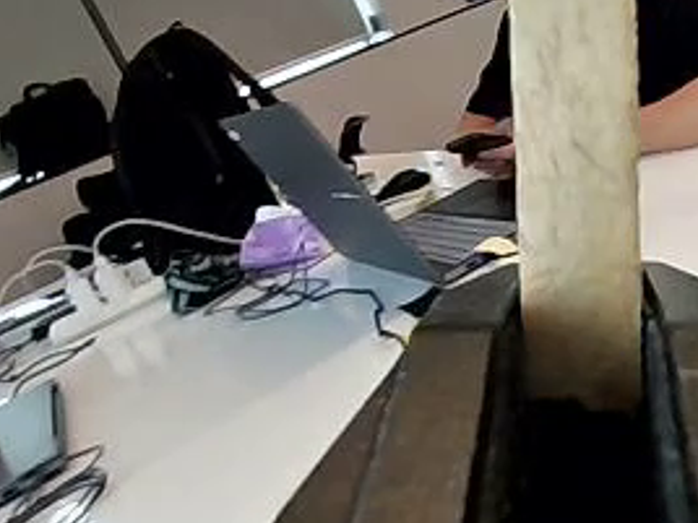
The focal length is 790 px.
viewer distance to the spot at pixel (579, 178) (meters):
0.08
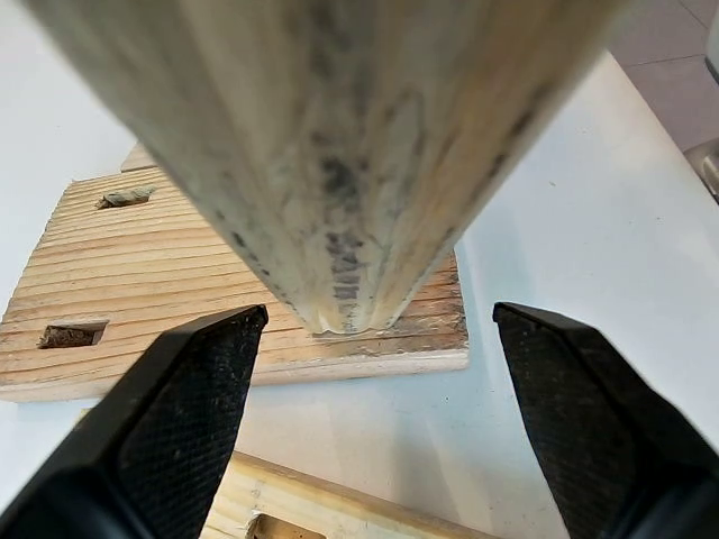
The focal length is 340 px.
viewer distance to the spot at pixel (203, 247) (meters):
0.16
